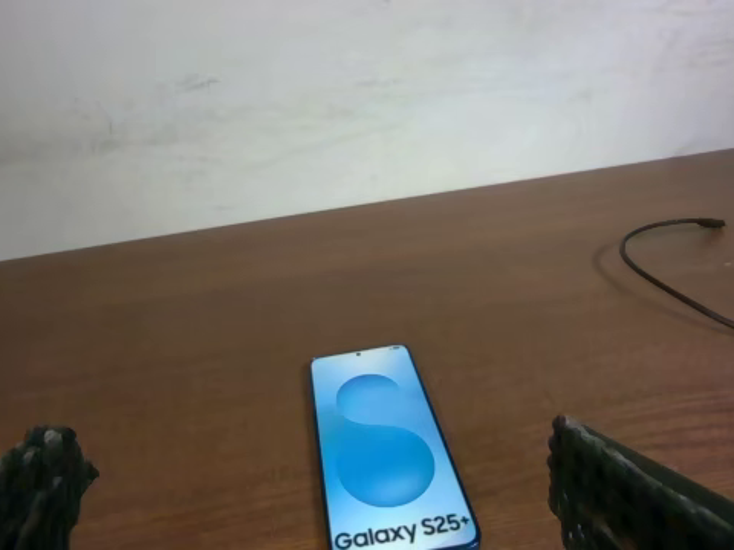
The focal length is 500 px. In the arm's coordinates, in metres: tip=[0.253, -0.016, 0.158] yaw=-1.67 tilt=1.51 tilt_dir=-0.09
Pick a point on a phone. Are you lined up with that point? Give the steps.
Phone: pixel (396, 498)
Spot straight below the gripper: below the picture
Gap right in the picture ≈ 0.023 m
Gap up in the picture ≈ 0.108 m
Picture right, in the arm's axes = (cos(yaw), sin(yaw)) = (cos(-1.67), sin(-1.67)) = (-0.099, -0.995)
Picture up, in the arm's axes = (-sin(yaw), cos(yaw)) = (0.995, -0.099)
Move = gap right · picture right + gap up · picture up = 0.023 · (-0.099, -0.995) + 0.108 · (0.995, -0.099) = (0.105, -0.034) m
Target = tip + move = (0.253, -0.016) + (0.105, -0.034) = (0.358, -0.050) m
Distance to move = √(0.105² + (-0.034)²) = 0.110 m
Lined up (within 0.02 m)? 0.110 ≥ 0.02, so no
